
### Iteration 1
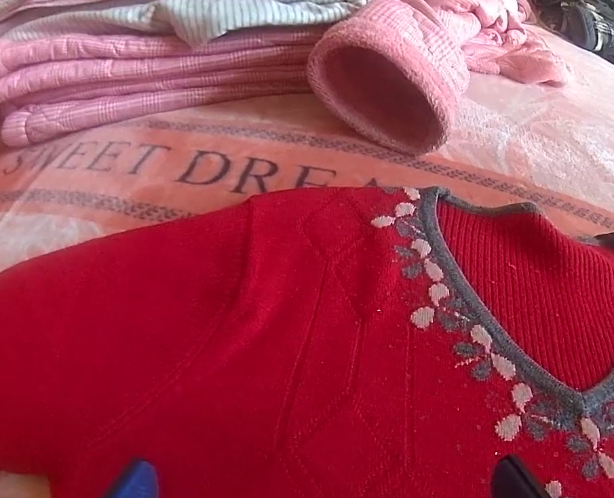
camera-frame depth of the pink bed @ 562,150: 0.346 metres
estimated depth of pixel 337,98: 0.309 metres

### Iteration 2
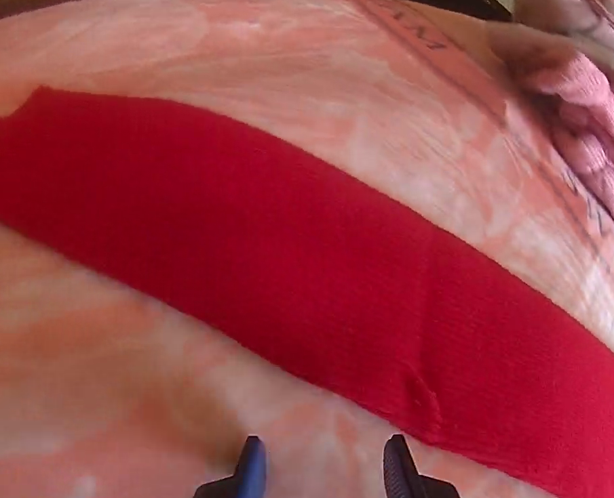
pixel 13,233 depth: 0.117 metres

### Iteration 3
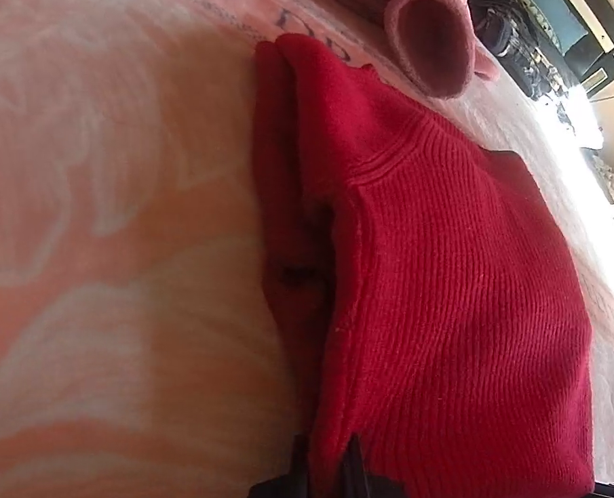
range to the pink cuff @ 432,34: 0.348 metres
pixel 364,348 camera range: 0.121 metres
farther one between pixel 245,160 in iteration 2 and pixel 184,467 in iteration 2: Pixel 245,160 in iteration 2
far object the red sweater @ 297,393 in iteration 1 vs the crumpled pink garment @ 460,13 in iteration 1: The crumpled pink garment
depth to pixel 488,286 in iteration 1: 0.210 metres
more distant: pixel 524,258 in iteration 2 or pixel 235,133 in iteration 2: Pixel 524,258 in iteration 2
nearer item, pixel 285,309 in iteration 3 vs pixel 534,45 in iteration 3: Pixel 285,309 in iteration 3
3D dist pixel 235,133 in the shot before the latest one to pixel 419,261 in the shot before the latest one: 0.100 metres
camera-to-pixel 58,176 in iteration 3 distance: 0.118 metres
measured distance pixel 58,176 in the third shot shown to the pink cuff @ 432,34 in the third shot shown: 0.351 metres
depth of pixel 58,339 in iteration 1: 0.185 metres
